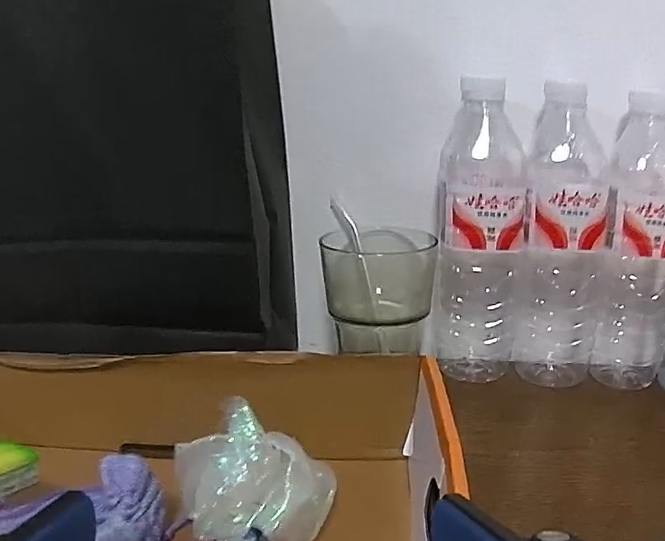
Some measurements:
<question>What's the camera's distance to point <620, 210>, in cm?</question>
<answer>~40.6 centimeters.</answer>
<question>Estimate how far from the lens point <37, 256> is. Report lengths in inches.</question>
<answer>~16.1 inches.</answer>
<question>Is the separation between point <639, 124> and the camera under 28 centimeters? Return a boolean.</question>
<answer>False</answer>
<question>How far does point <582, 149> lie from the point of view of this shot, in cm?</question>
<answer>~40.7 centimeters.</answer>
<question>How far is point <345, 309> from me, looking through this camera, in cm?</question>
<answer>~43.7 centimeters.</answer>
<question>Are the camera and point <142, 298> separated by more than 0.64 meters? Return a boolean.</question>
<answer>False</answer>
